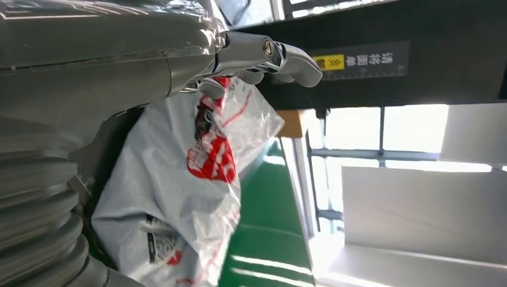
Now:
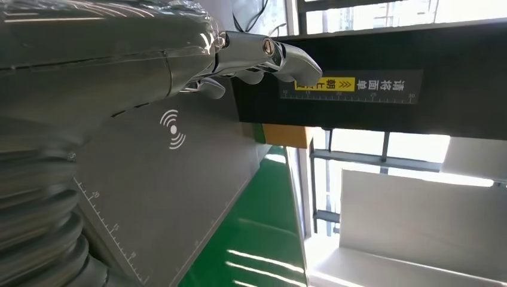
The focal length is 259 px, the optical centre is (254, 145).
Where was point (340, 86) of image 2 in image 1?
[330, 65]
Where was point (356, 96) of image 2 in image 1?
[346, 73]
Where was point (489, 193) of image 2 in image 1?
[488, 177]
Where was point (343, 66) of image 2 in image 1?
[331, 44]
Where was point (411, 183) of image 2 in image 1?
[410, 174]
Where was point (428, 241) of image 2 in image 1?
[433, 231]
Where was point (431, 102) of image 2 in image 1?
[421, 71]
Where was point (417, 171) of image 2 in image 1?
[415, 161]
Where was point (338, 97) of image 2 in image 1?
[329, 76]
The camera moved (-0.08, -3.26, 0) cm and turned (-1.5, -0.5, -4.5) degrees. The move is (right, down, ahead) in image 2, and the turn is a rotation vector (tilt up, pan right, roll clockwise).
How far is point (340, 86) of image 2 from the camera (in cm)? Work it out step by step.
In image 1: (330, 65)
Lens distortion: small
With the camera's turn undone = (330, 65) rotated by (1.5, 0.5, 4.5) degrees = (339, 64)
Parallax in y = 64 − 86 = -22 px
Pixels from centre = 64 − 145 = -81 px
Depth = (focal length × move down − pixels from centre × move ahead) ÷ parallax = (259 × (-3.26) − (-81) × 0) ÷ (-22) = (-844.34 − 0) ÷ (-22) = -844.34 ÷ (-22) = 38.4 cm
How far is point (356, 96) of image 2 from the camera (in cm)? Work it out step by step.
In image 1: (346, 73)
Lens distortion: small
With the camera's turn undone = (346, 73) rotated by (1.5, 0.5, 4.5) degrees = (355, 73)
Parallax in y = 73 − 96 = -23 px
Pixels from centre = 73 − 145 = -72 px
Depth = (focal length × move down − pixels from centre × move ahead) ÷ parallax = (259 × (-3.26) − (-72) × 0) ÷ (-23) = (-844.34 − 0) ÷ (-23) = -844.34 ÷ (-23) = 36.7 cm
